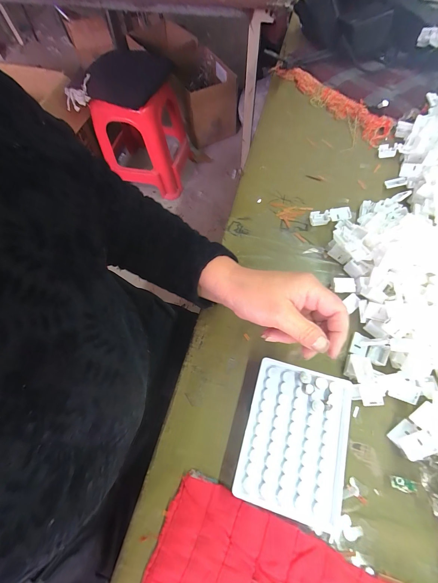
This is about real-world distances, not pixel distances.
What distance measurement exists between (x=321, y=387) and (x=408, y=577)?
0.17 metres

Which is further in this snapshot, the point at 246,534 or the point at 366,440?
the point at 366,440

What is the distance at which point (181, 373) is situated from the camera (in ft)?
1.04

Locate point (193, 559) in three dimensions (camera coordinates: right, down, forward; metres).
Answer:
(-0.024, 0.243, 0.239)

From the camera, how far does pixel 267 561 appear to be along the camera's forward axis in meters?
0.23

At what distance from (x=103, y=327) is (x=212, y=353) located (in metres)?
0.16

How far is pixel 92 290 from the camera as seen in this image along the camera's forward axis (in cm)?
19.5

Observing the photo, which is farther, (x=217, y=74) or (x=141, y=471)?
(x=217, y=74)

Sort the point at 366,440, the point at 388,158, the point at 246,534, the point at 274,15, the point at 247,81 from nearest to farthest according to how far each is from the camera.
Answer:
the point at 246,534 < the point at 366,440 < the point at 388,158 < the point at 274,15 < the point at 247,81

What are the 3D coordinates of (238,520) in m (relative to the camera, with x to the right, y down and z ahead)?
(0.018, 0.216, 0.249)

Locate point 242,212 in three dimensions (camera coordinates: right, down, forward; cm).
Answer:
(3.7, -12.3, 40.8)

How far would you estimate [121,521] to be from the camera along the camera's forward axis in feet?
1.13

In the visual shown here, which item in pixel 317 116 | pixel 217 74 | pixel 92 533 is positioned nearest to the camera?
pixel 92 533

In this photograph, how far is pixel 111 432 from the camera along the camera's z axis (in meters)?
0.19

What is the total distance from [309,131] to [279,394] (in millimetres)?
466

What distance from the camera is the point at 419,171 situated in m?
0.39

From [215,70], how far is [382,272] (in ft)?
5.02

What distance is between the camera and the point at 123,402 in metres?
0.20

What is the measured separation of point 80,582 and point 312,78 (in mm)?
875

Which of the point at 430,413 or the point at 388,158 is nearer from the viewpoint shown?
the point at 430,413

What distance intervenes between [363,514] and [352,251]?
0.910ft

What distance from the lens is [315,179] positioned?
0.43 meters

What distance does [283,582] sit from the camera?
0.746 feet
